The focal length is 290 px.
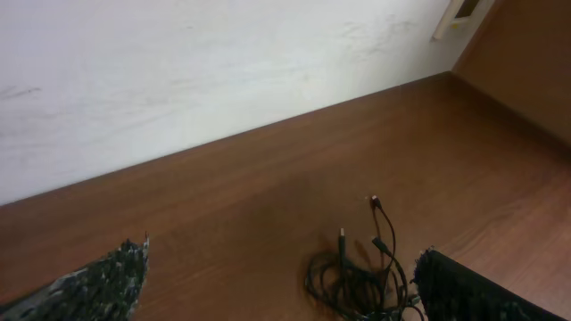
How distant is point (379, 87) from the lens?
0.80 m

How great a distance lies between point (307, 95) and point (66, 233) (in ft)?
1.64

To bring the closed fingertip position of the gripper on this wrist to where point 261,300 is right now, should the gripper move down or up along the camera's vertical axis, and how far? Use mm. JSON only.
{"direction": "down", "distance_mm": 154}

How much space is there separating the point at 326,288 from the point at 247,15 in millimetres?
421

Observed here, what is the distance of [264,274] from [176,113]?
0.30 meters

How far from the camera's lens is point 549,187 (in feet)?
2.13

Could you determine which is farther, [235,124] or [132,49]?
[235,124]

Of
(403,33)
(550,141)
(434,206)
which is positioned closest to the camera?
(434,206)

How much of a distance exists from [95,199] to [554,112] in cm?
110.0

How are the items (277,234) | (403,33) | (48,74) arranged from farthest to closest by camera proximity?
1. (403,33)
2. (277,234)
3. (48,74)

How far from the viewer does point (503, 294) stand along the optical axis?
6.6cm

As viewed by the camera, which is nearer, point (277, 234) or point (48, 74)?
point (48, 74)

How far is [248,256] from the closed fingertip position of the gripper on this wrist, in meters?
0.35

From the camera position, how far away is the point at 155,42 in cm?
39.0

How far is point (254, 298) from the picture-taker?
0.39 meters

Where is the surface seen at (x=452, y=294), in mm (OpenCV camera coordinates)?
(47, 37, 80)

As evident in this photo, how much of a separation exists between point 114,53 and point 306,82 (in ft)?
1.18

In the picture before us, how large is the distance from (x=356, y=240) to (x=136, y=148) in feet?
1.31

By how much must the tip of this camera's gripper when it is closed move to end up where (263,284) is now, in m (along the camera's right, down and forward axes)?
(-0.030, 0.140, 0.310)

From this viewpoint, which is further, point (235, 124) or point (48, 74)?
point (235, 124)

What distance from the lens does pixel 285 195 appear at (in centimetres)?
51.6

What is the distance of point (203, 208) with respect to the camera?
1.553 feet

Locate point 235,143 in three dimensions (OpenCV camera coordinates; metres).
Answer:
(-0.101, -0.037, 0.587)

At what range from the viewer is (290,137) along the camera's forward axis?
623mm

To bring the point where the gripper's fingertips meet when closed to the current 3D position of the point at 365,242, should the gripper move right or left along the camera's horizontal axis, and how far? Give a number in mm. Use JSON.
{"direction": "right", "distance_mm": 132}

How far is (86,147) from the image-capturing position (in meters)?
0.44

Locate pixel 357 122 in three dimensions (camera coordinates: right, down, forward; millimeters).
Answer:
(172, -93, 699)
